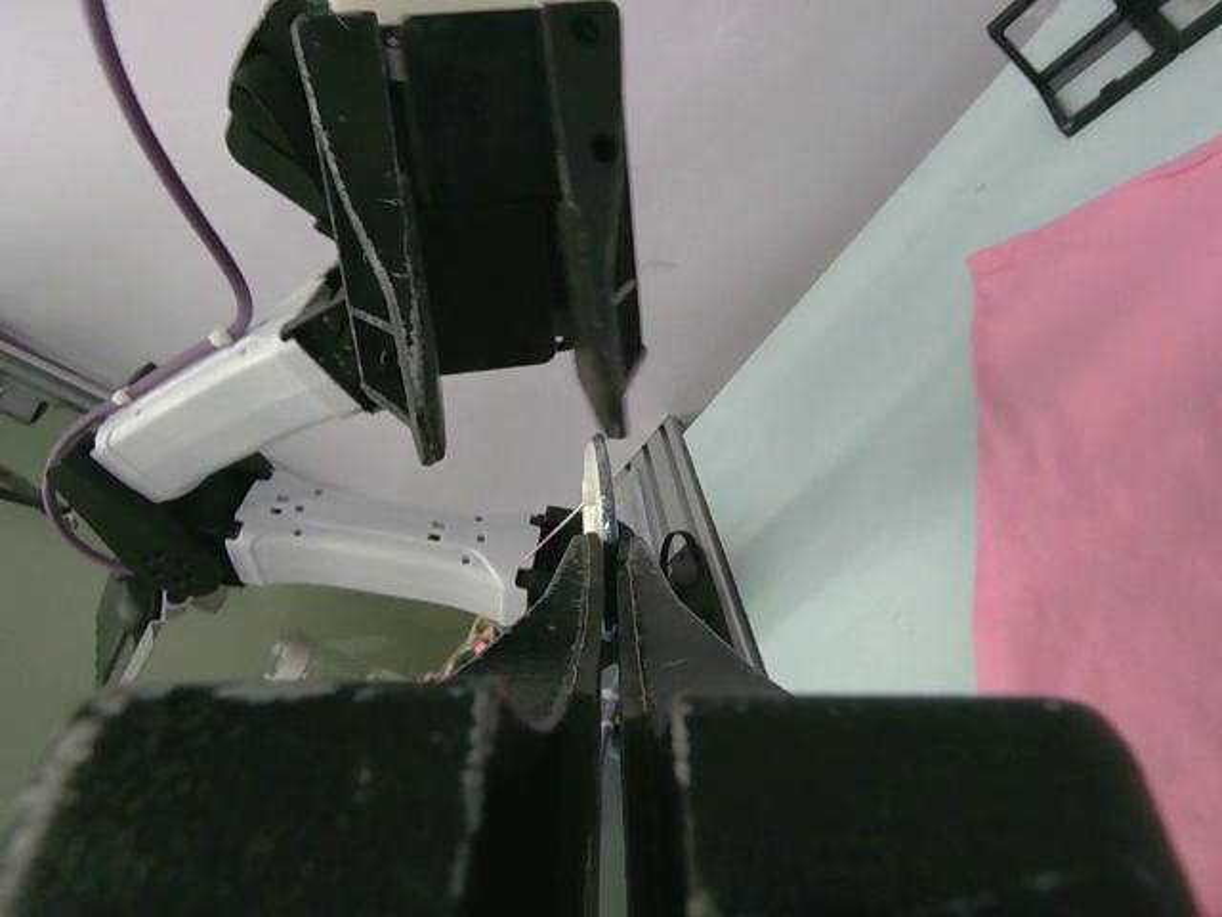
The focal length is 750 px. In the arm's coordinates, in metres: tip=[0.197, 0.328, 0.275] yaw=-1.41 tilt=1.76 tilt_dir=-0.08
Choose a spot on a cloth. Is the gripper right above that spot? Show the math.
Cloth: pixel (1108, 480)
Where the gripper would land: below the image
Error right in the image ≈ 0.066 m
Error up in the image ≈ 0.174 m
Image right, in the arm's axes = (cos(yaw), sin(yaw)) = (cos(-1.41), sin(-1.41)) = (0.160, -0.987)
Image up, in the arm's axes = (-sin(yaw), cos(yaw)) = (0.987, 0.160)
Move = error right × image right + error up × image up = 0.066 × (0.160, -0.987) + 0.174 × (0.987, 0.160) = (0.182, -0.037) m
Goal = tip + move = (0.197, 0.328) + (0.182, -0.037) = (0.379, 0.291) m
Length of the move = √(0.182² + (-0.037)²) = 0.186 m
Lined up (within 0.02 m)? 0.186 ≥ 0.02, so no
